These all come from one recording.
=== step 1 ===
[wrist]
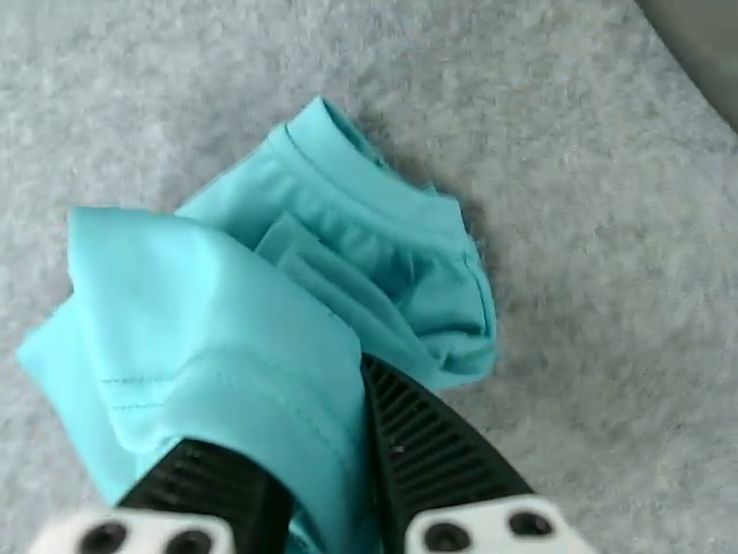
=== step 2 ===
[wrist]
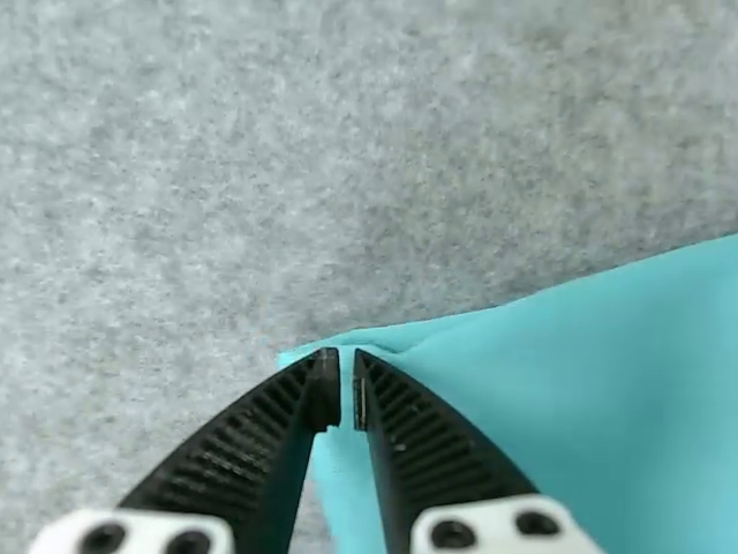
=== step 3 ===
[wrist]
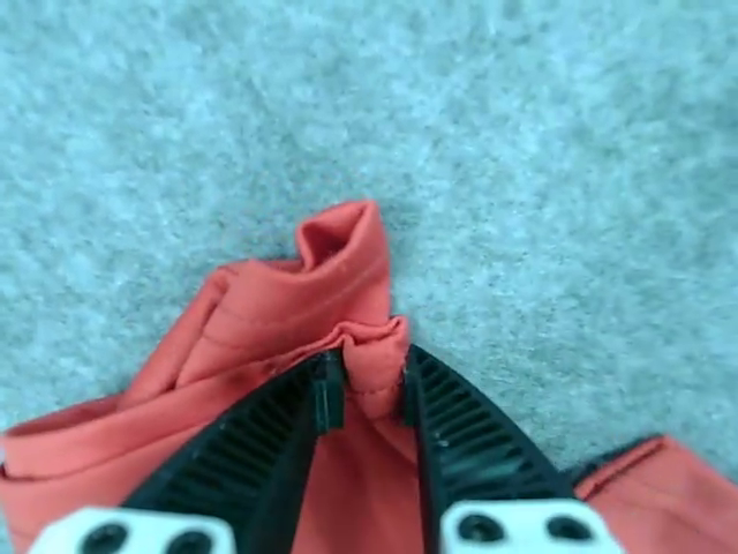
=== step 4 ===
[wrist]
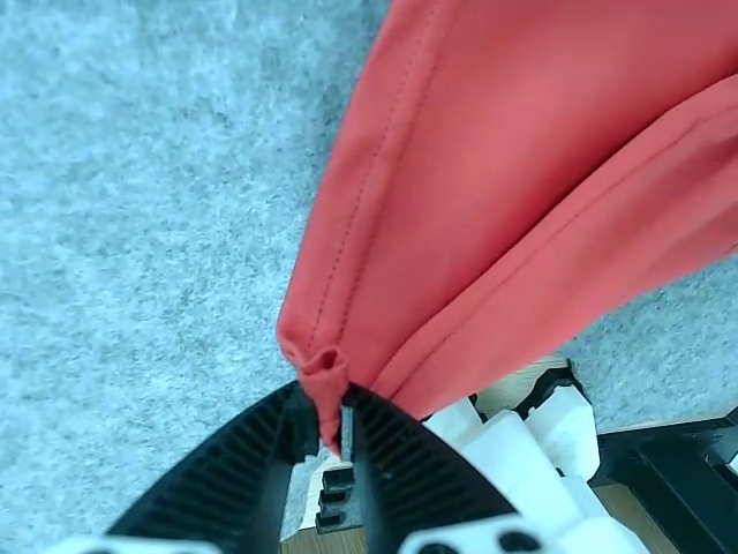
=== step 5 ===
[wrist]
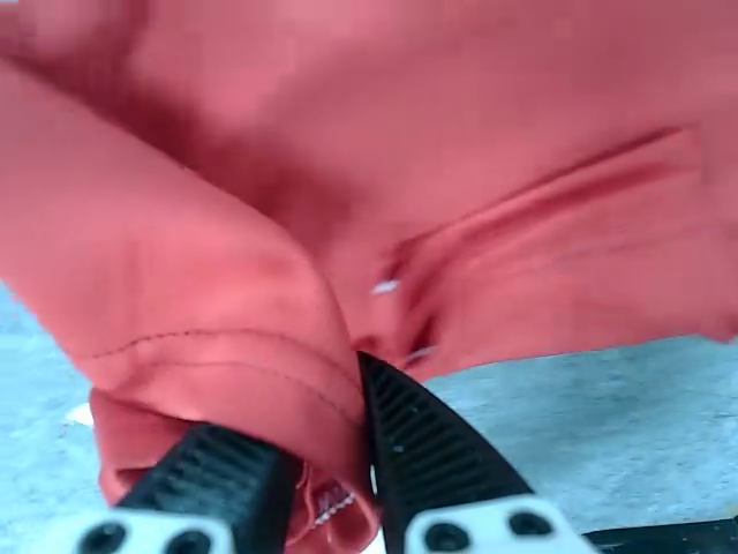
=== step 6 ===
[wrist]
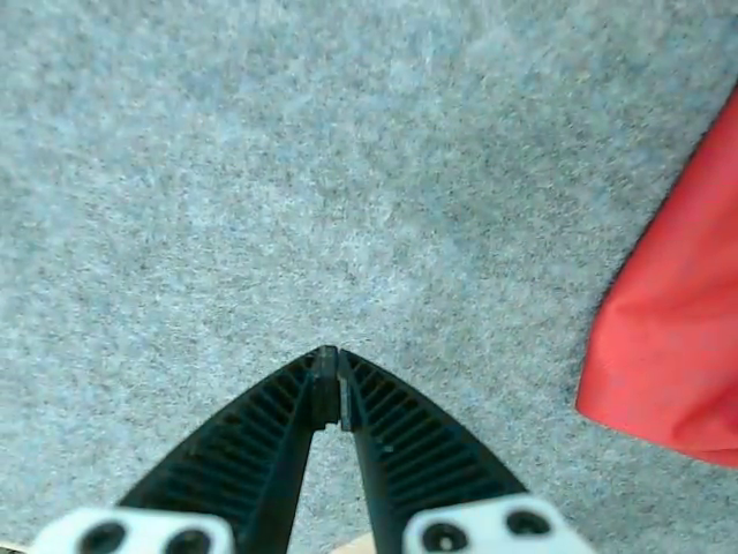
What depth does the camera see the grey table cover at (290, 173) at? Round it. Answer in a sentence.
From the lens, the grey table cover at (290, 173) is about 6 inches away.
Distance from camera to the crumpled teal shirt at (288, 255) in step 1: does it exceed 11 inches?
No.
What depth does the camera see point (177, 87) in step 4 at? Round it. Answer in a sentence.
The camera sees point (177, 87) in step 4 at a depth of 5 inches.
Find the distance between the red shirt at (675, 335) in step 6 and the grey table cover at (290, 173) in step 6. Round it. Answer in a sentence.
Measured in 3D, the distance from the red shirt at (675, 335) in step 6 to the grey table cover at (290, 173) in step 6 is 5 inches.
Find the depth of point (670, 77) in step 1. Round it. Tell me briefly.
Point (670, 77) in step 1 is at a depth of 8 inches.
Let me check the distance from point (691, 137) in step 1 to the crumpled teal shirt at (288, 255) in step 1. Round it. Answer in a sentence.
The real-world distance between point (691, 137) in step 1 and the crumpled teal shirt at (288, 255) in step 1 is approximately 6 inches.
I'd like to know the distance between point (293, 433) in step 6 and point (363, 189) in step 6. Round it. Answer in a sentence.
Point (363, 189) in step 6 lies at a distance from point (293, 433) in step 6 of about 3 inches.
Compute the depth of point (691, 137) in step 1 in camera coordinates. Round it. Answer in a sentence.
From the lens, point (691, 137) in step 1 is about 8 inches away.
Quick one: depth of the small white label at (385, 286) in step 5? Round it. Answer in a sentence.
The distance from the camera to the small white label at (385, 286) in step 5 is 7 inches.
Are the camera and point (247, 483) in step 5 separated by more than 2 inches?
Yes.
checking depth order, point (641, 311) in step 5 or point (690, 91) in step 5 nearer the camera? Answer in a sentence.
In the comparison between point (641, 311) in step 5 and point (690, 91) in step 5, the closer to the camera is point (690, 91) in step 5.
